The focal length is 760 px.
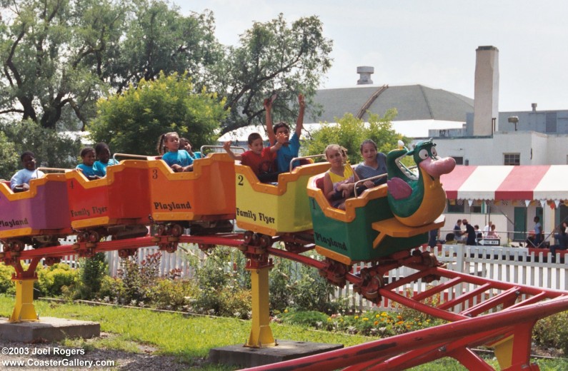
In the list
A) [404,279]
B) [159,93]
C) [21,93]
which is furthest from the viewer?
[21,93]

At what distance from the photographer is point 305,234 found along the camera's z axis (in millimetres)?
7473

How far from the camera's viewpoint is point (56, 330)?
9.39 metres

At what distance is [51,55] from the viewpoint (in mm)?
37125

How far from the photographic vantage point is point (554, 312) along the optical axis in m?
2.62

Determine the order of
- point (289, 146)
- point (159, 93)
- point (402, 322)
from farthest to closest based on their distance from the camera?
point (159, 93), point (402, 322), point (289, 146)

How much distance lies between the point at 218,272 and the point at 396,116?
39018 mm

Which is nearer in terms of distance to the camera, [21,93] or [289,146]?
[289,146]

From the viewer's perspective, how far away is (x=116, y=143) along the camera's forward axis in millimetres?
27641

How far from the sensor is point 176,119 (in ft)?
93.5

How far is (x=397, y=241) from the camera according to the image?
6.40 meters

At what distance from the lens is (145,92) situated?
2844cm

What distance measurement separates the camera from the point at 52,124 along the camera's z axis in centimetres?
3750

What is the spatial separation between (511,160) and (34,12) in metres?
24.4

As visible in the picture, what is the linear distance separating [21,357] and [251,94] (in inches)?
1284

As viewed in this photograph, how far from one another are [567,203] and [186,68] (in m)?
24.5

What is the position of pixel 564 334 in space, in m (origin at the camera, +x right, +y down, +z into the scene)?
(3.19, 1.69, 8.66)

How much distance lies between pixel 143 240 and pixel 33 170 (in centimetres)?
248

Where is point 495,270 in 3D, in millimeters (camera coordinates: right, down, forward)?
(3082, 1234, 11094)

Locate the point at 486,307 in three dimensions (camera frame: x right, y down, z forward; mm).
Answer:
(1538, 923, 5770)

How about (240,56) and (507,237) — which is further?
(240,56)

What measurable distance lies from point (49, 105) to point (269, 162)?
103 feet
